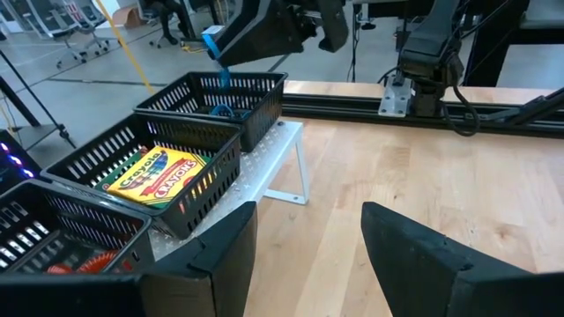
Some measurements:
[request] Horizontally speaking, is the yellow crayon box seen at (163, 172) right of the tool tip?
[A] Yes [B] No
[reply] B
[request] In the direction the gripper is pointing, how far off is the yellow crayon box seen at (163, 172)?
[A] 31.4 cm [B] 63.5 cm [C] 15.6 cm [D] 128.4 cm
[reply] C
